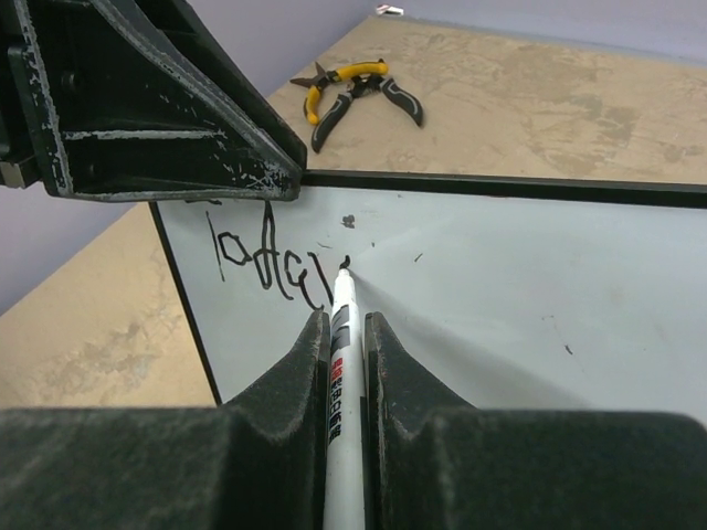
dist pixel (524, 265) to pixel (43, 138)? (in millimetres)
165 mm

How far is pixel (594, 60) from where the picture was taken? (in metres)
0.502 m

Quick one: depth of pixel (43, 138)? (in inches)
6.2 in

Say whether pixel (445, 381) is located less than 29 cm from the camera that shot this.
yes

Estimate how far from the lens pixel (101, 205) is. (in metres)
0.601 m

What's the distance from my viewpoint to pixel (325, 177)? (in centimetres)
18.6 cm

